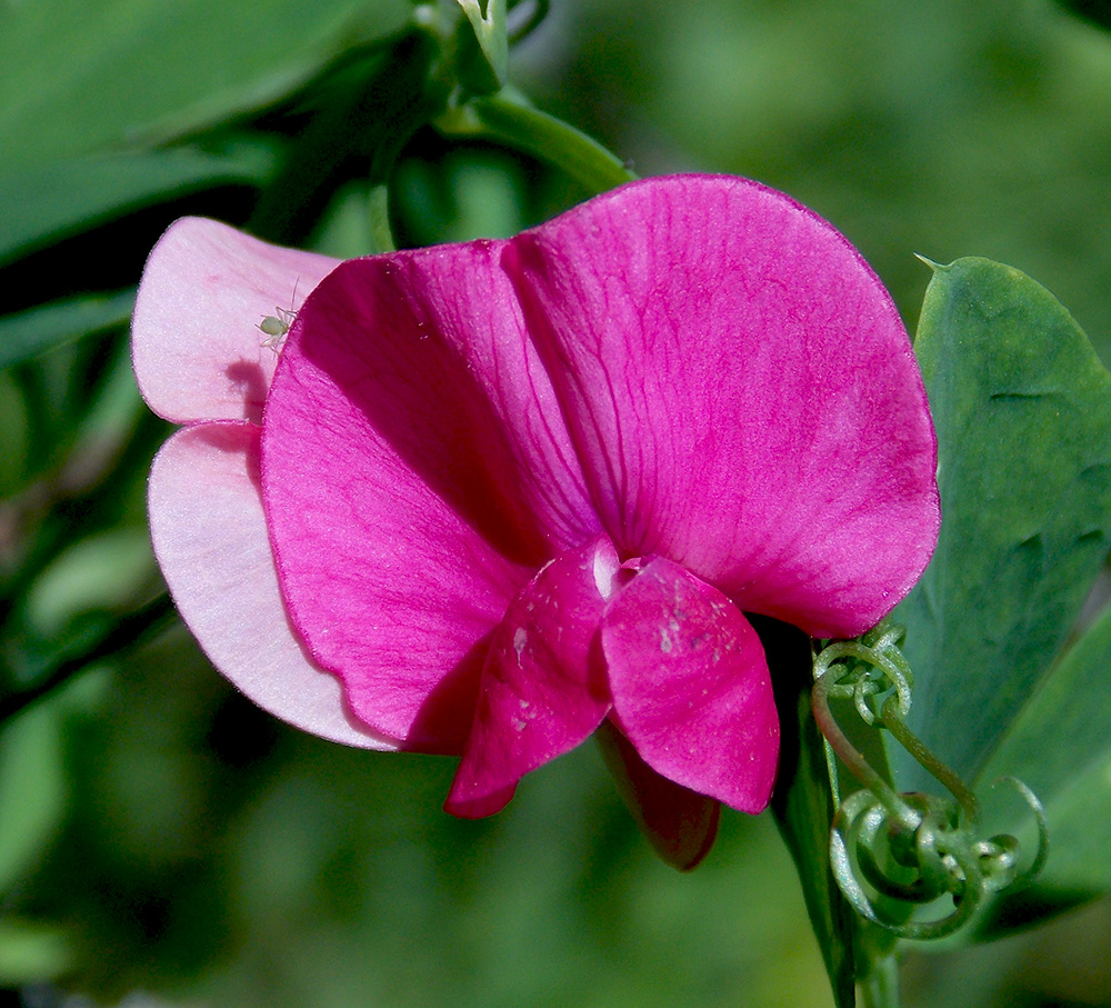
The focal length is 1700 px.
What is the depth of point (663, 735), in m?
0.060
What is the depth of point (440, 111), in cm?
8.0
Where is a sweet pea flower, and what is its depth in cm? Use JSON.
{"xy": [539, 481], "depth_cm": 6.4}
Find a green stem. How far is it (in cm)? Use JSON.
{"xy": [538, 138], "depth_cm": 7.8}
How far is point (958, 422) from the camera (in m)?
0.067
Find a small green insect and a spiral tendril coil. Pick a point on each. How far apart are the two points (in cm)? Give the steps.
Small green insect: at (278, 323), depth ≈ 6.6 cm
Spiral tendril coil: at (906, 824), depth ≈ 6.2 cm
Gap in the image plane ≈ 3.0 cm
Depth gap = 6.6 - 6.2 = 0.4 cm
Straight-line distance = √(gap in the image plane² + depth gap²) = √(3.0² + 0.4²) = 3.0 cm
